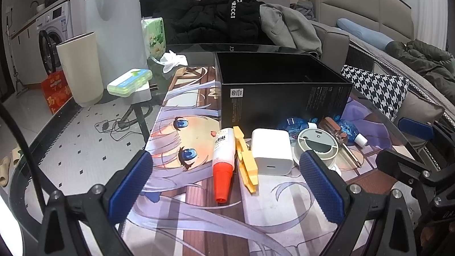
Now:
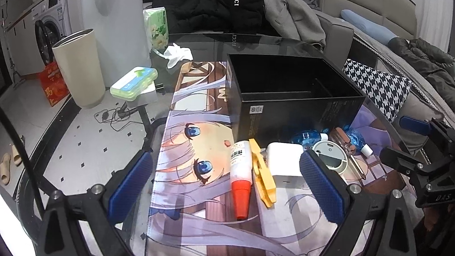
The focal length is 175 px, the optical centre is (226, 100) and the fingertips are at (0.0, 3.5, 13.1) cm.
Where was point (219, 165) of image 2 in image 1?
[203, 152]
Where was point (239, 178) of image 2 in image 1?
[220, 161]
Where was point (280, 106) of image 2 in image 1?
[262, 90]
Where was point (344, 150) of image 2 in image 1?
[335, 138]
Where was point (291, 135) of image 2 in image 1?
[277, 123]
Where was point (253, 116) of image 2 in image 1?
[234, 100]
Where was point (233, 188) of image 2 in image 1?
[214, 170]
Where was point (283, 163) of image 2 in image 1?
[267, 147]
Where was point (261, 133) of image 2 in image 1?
[245, 121]
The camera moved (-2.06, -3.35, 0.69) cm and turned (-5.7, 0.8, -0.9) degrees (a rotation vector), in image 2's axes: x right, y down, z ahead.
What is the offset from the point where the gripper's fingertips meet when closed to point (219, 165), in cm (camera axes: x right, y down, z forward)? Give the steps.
In image 1: (203, 152)
Lens distortion: small
With the camera's turn undone = (203, 152) rotated by (5.7, -0.8, 0.9) degrees = (200, 133)
Disparity in y = 133 − 165 = -32 px
Pixels from centre = 133 − 100 = 33 px
Depth = (focal length × move down − pixels from centre × move ahead) ÷ disparity = (175 × (-3.35) − 33 × 0.69) ÷ (-32) = (-586.25 − 22.77) ÷ (-32) = -609.02 ÷ (-32) = 19.0 cm
Right of the camera ≈ -0.9 cm
Down from the camera ≈ 7.4 cm
Offset = (right, down, depth) − fingertips = (-0.9, 7.4, 19.0) − (0.0, 3.5, 13.1) = (-0.9, 3.9, 5.9) cm
Between the fingers? no
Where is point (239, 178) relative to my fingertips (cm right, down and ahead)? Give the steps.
In image 1: (220, 161)
Lens distortion: too large to triangulate
Depth by eye ≈ 15.4 cm
Right of the camera ≈ 1.2 cm
Down from the camera ≈ 7.4 cm
Offset = (right, down, depth) − fingertips = (1.2, 7.4, 15.4) − (0.0, 3.5, 13.1) = (1.2, 3.9, 2.3) cm
Between the fingers? no
